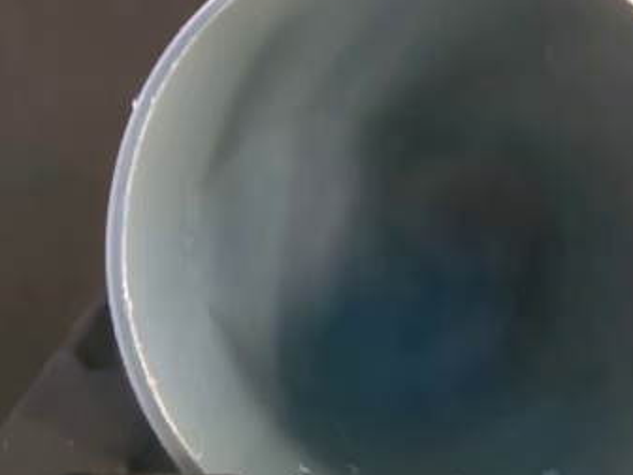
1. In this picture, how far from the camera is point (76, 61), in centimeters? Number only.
24.8
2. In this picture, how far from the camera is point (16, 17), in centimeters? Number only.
22.6
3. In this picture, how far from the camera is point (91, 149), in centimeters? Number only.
25.9
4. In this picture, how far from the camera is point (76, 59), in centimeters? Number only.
24.8
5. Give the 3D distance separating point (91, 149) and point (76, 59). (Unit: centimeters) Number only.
3.7
